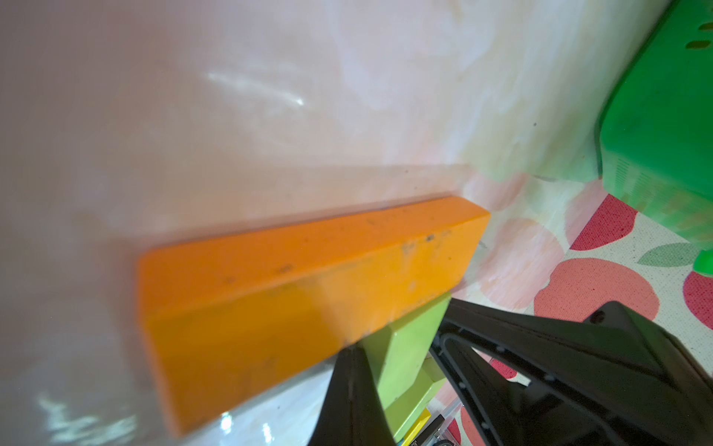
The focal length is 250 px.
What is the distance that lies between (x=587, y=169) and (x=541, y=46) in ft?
0.58

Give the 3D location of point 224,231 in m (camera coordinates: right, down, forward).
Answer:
(-0.023, 0.002, 0.044)

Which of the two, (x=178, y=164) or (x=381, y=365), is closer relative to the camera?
(x=178, y=164)

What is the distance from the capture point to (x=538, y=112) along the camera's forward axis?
0.10 meters

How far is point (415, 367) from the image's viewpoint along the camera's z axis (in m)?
0.10

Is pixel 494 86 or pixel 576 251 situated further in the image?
pixel 576 251

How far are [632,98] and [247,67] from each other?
191mm

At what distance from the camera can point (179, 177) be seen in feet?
0.12

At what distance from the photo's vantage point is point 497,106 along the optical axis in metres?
0.08

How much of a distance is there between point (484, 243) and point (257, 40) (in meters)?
0.13

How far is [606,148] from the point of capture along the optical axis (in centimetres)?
15.5

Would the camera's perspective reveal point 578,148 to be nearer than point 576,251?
Yes

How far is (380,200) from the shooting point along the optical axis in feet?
0.21

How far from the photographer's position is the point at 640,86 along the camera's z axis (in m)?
0.13

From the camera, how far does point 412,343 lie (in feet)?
0.29

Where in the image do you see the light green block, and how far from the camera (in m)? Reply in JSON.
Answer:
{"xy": [409, 348], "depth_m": 0.088}

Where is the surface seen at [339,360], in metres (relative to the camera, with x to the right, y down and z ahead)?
(-0.005, 0.045, 0.085)

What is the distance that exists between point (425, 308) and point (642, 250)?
51.8 centimetres
